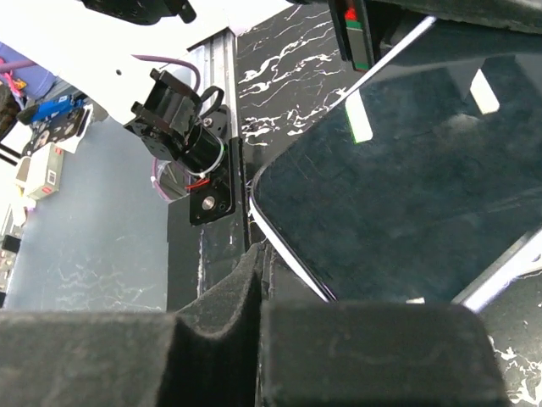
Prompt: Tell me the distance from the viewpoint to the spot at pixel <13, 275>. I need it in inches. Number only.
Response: 26.8

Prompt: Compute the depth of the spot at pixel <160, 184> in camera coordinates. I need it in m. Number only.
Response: 0.579

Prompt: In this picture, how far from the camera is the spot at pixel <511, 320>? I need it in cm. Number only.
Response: 28.4

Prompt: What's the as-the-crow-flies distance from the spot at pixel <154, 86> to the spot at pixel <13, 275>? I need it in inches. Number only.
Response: 19.8

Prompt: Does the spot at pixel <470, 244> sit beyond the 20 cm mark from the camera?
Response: no

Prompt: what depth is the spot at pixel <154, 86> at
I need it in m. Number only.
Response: 0.419

